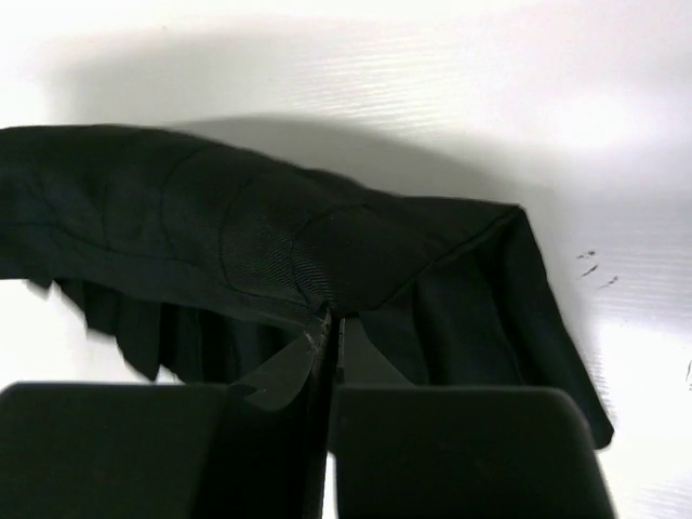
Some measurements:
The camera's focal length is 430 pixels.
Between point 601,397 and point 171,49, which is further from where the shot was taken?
It would be point 171,49.

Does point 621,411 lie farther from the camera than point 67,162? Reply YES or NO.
YES

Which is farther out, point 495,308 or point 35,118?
It's point 35,118.

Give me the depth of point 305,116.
The depth is 0.319 m.

